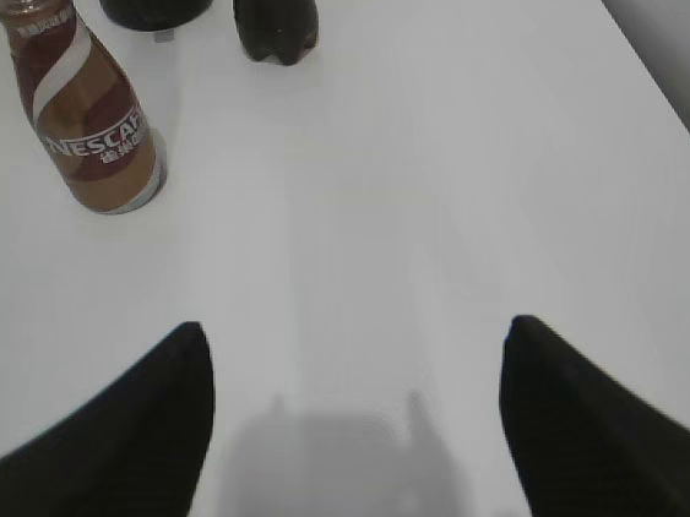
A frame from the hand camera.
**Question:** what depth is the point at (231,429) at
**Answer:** 29 centimetres or so.

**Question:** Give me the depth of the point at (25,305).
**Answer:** 34 centimetres from the camera.

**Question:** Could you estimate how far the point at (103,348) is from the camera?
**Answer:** Roughly 32 centimetres from the viewpoint.

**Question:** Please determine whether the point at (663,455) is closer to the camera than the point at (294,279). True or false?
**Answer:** true

